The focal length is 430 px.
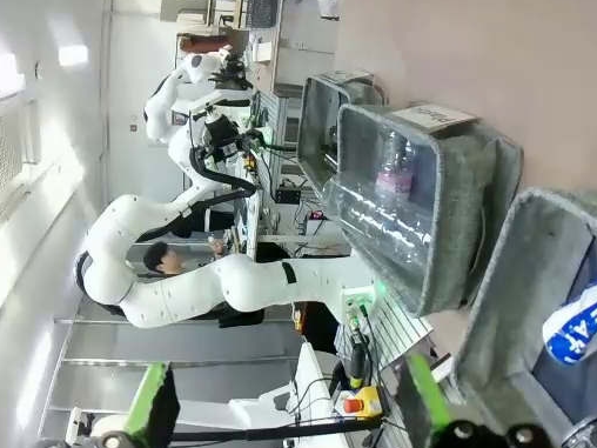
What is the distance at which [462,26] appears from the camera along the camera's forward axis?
507mm

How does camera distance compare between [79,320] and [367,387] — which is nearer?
[367,387]

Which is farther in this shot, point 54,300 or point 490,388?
point 54,300

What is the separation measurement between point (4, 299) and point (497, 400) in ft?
10.614

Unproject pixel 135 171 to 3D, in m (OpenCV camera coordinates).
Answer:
(-2.337, -0.783, 5.763)

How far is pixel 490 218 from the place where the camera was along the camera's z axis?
0.458 metres

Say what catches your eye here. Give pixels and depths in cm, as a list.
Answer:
- basket (515, 274): 36.5 cm

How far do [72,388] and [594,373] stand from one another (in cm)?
402.3

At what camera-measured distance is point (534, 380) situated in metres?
0.366

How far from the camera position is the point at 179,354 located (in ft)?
13.023

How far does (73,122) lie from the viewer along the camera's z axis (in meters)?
4.090

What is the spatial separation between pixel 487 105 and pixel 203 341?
4.163 metres

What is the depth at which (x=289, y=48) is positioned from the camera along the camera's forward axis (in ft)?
9.615

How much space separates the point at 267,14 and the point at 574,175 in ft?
7.186

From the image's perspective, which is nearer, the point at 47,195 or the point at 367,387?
the point at 367,387

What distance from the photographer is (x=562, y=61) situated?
1.138ft

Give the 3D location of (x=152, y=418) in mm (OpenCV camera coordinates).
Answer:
(-41, 54, 105)

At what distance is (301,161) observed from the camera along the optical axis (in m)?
0.994
